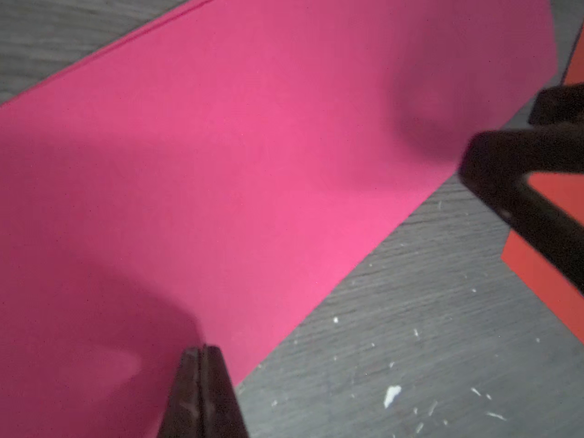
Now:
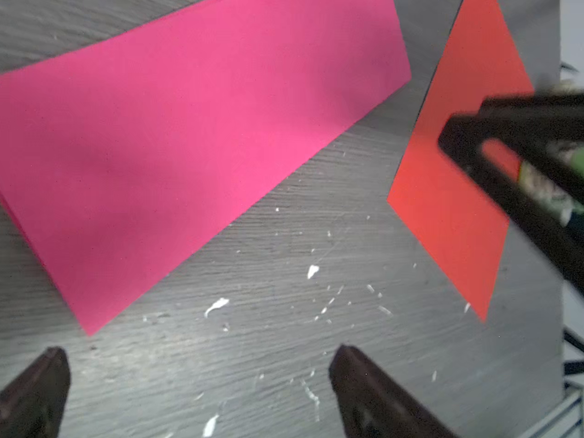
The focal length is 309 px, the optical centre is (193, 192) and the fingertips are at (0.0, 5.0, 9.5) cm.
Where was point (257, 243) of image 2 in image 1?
[305, 381]
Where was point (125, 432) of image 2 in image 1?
out of view
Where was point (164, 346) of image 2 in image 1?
out of view
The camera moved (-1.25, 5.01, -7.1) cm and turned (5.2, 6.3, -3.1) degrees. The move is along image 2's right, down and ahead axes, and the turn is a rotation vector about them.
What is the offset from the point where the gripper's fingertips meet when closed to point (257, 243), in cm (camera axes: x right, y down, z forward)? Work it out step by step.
Match in image 1: (305, 381)
Lens distortion: small
Corrected for the turn = (305, 381) rotated by (-5.2, -6.3, 3.1) degrees = (262, 420)
Shift in y = 420 - 243 = 177 px
Pixels from centre = 420 - 192 = 228 px
Depth = (focal length * move down - pixels from centre * move ahead) / shift = (309 * 5.01 - 228 * (-7.1)) / 177 = (1548.09 - (-1618.8)) / 177 = 3166.89 / 177 = 17.9 cm
Right of the camera ≈ 3.7 cm
Down from the camera ≈ 2.8 cm
Offset = (right, down, depth) - fingertips = (3.7, 2.8, 17.9) - (0.0, 5.0, 9.5) = (3.7, -2.2, 8.4) cm
Would closing now pinch that exact spot? no
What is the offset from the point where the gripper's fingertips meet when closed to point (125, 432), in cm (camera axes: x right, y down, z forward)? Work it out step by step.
Match in image 1: out of view, so can't triangulate
Depth by eye ≈ 14.5 cm
Right of the camera ≈ -3.2 cm
Down from the camera ≈ 10.6 cm
Offset = (right, down, depth) - fingertips = (-3.2, 10.6, 14.5) - (0.0, 5.0, 9.5) = (-3.2, 5.6, 5.0) cm
Would closing now pinch that exact spot? no
